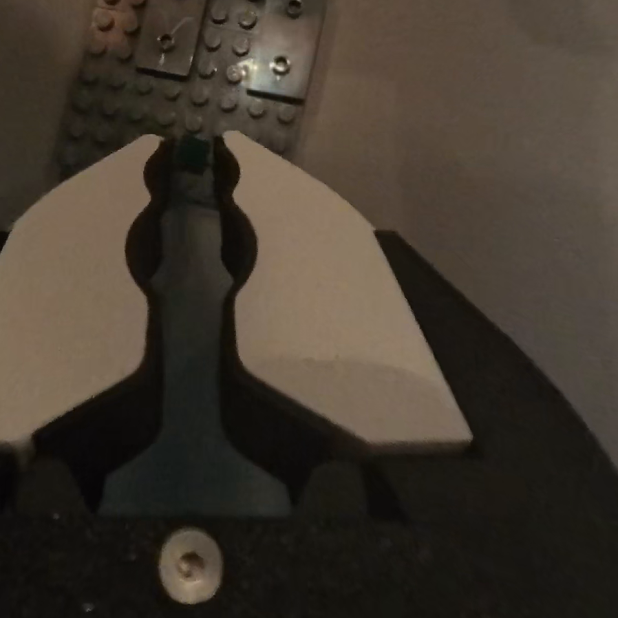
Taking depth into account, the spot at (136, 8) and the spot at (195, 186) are 5.5 cm apart.
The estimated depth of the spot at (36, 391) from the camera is 6.7 cm.
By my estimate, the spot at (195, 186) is 14.6 cm from the camera.
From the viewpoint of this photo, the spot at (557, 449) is 7.5 cm away.
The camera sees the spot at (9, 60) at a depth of 13.8 cm.
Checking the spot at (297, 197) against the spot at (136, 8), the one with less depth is the spot at (297, 197).
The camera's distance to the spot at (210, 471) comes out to 15.8 cm.
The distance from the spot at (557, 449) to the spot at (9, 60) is 15.6 cm.
